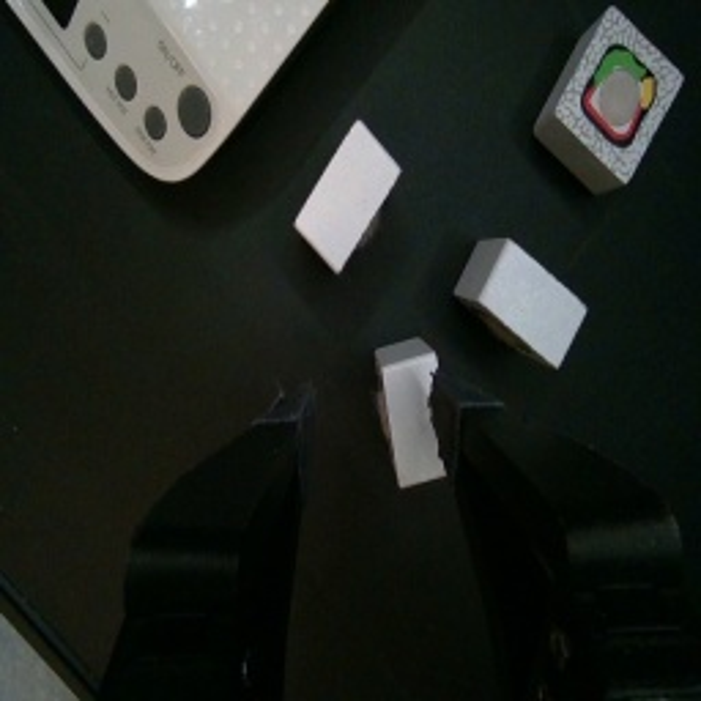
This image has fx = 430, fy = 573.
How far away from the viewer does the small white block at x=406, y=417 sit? It's roughly 17.7 cm from the lens.
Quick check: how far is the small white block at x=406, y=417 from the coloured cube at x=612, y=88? It's about 13.7 cm.
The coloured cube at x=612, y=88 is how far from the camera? 18.2 cm.
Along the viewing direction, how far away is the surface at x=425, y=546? I'd estimate 22.6 cm.
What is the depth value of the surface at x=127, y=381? It's 22.0 cm away.
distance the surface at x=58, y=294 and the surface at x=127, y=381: Straight line: 4.8 cm.
